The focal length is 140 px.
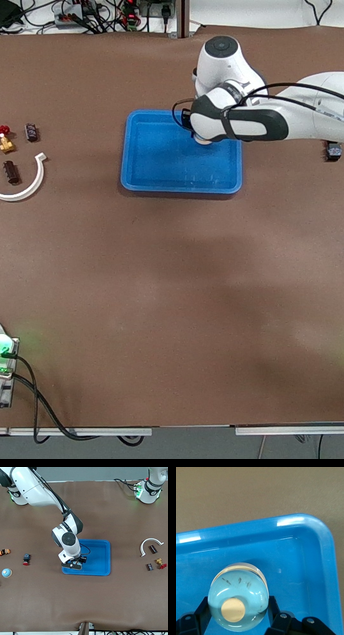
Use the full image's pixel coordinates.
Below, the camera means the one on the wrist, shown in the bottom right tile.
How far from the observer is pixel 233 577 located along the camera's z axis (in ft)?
0.407

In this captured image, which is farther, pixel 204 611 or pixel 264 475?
pixel 264 475

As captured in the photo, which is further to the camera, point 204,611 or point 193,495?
point 193,495

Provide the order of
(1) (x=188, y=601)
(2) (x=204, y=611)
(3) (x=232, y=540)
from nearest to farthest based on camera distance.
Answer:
(2) (x=204, y=611)
(3) (x=232, y=540)
(1) (x=188, y=601)

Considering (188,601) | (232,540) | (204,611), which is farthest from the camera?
(188,601)

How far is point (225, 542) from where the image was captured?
0.524 ft

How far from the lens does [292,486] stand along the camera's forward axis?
0.564 ft

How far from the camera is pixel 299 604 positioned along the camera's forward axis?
180mm

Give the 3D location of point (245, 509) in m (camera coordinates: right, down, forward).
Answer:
(-0.018, -0.052, 0.173)

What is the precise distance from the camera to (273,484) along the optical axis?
17.1 centimetres

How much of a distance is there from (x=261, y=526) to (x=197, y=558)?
0.093 metres

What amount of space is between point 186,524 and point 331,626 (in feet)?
0.677

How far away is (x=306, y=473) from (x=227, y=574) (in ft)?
0.488

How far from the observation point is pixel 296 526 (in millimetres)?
146

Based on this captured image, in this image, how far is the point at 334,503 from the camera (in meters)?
0.175

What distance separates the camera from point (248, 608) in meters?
0.119

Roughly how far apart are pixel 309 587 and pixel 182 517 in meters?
0.182

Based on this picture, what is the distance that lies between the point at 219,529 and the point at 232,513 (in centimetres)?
4.0

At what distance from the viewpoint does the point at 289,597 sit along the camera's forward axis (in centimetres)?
17.9

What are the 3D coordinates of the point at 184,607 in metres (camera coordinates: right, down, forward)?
(-0.102, 0.076, 0.179)

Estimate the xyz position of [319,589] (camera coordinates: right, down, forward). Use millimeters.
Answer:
(65, 43, 160)

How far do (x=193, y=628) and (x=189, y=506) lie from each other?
142 mm

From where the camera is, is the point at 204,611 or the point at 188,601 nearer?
the point at 204,611
